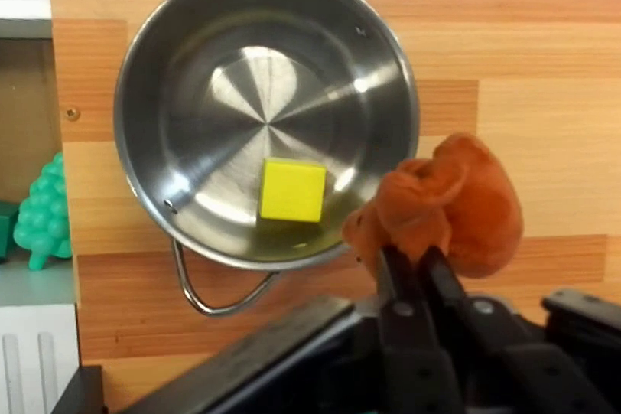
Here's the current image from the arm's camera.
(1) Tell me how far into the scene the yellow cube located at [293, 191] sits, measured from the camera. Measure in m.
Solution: Approximately 0.282m
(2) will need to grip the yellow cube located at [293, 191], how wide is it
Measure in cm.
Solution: Approximately 3.2cm
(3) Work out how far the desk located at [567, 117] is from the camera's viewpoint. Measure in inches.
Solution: Approximately 12.7in
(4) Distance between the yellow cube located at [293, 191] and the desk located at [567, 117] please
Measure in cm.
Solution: Approximately 16.7cm
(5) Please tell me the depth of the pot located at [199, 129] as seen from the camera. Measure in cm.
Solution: Approximately 29.8cm
